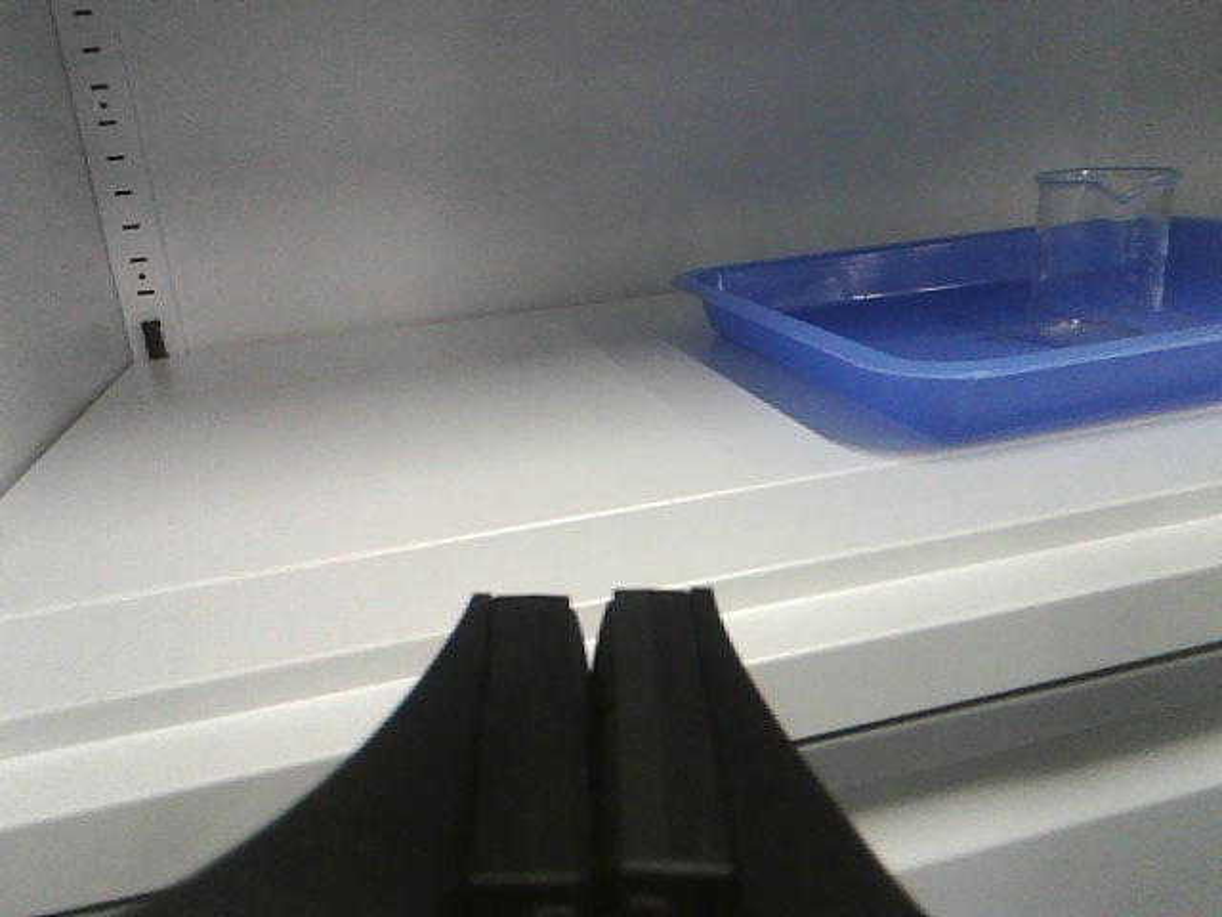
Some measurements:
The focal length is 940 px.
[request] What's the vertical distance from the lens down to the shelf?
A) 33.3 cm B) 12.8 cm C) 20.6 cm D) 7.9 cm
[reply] B) 12.8 cm
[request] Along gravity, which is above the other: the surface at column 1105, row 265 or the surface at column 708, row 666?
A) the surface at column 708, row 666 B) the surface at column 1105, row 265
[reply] A) the surface at column 708, row 666
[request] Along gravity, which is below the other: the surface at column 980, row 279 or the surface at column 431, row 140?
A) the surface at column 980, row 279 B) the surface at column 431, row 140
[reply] A) the surface at column 980, row 279
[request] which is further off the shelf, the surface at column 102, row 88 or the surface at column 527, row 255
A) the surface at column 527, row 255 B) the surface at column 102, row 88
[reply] B) the surface at column 102, row 88
